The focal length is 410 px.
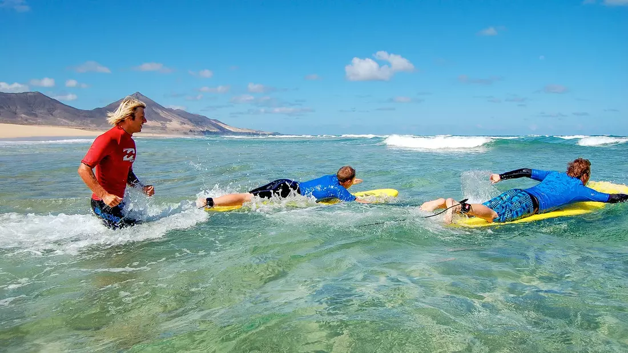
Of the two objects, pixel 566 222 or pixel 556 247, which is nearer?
pixel 556 247

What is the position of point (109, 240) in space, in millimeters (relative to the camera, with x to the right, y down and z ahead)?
(-2405, 760, 4863)

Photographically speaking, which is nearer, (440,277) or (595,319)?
(595,319)

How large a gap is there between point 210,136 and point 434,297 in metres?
68.8

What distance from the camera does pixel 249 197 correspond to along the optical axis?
284 inches

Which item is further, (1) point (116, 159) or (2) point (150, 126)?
(2) point (150, 126)

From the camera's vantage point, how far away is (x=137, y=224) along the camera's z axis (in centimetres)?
523

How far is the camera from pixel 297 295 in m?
3.33

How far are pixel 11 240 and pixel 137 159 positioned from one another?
1373 centimetres

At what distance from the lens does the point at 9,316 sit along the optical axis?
3.02m

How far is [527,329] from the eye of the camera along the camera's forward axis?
108 inches

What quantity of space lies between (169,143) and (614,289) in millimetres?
36181

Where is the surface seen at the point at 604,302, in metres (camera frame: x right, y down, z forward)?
(2.24, 0.97, 3.18)

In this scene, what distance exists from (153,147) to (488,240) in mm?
26184

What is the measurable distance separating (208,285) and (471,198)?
572 cm

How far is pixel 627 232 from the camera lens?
17.7 feet

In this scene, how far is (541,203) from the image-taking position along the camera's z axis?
623 centimetres

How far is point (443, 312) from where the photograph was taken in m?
2.96

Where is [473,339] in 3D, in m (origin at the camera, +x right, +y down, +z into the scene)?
(1.01, 1.03, 2.61)

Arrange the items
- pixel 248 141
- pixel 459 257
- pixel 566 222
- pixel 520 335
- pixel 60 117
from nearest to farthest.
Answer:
1. pixel 520 335
2. pixel 459 257
3. pixel 566 222
4. pixel 248 141
5. pixel 60 117

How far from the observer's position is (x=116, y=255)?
4445 mm

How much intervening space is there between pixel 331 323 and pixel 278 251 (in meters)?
1.87

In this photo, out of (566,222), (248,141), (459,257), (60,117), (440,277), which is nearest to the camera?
(440,277)
